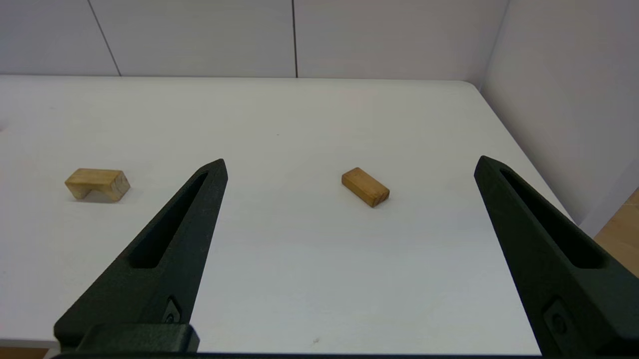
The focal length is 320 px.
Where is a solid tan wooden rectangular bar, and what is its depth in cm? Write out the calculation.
Position in the image: (371, 191)
Opposite edges: (347, 172), (383, 200)
Apparent span = √((383 − 347)² + (200 − 172)²) = 46 px
Real span ≈ 6.0 cm
Distance = focal length × real span ÷ apparent span = 320 × 6.0 ÷ 46 = 41.7 cm
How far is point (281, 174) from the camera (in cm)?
43.9
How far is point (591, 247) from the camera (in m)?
0.081
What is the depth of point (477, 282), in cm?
30.6
